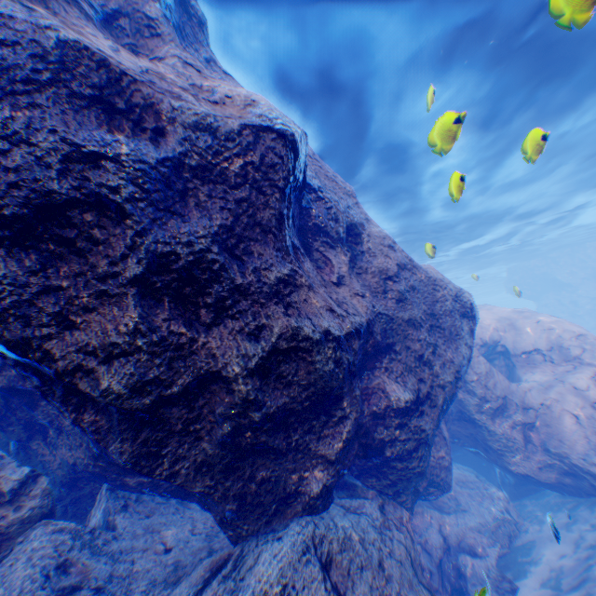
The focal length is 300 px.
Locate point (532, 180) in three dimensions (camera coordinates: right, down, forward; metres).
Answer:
(11.76, -5.91, 14.96)

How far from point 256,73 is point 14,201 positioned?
7.04m

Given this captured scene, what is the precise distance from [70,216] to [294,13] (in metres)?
6.69

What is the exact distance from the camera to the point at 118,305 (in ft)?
8.83

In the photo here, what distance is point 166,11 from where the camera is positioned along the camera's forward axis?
4828 millimetres

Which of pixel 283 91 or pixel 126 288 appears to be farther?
pixel 283 91

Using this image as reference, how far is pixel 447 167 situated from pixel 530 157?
9496mm

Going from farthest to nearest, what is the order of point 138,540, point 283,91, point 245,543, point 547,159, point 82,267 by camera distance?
point 547,159
point 283,91
point 138,540
point 245,543
point 82,267

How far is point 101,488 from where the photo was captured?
4.93 m

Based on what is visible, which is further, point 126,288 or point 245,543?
point 245,543

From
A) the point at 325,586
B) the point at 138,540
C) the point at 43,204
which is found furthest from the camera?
the point at 138,540

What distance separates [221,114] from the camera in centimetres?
359

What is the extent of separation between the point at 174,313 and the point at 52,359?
99 centimetres

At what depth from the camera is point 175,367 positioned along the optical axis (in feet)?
9.47

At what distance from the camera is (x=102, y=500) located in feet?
14.8

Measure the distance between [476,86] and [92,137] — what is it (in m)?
10.5

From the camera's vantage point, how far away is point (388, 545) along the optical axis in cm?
453

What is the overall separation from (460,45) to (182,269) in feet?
30.1

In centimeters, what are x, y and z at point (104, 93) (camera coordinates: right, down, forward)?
(-182, -192, 280)

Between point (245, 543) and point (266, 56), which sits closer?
point (245, 543)

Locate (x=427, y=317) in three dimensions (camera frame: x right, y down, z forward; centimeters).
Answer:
(269, 39, 616)

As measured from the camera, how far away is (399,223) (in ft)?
57.2

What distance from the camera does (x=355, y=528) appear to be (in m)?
4.38
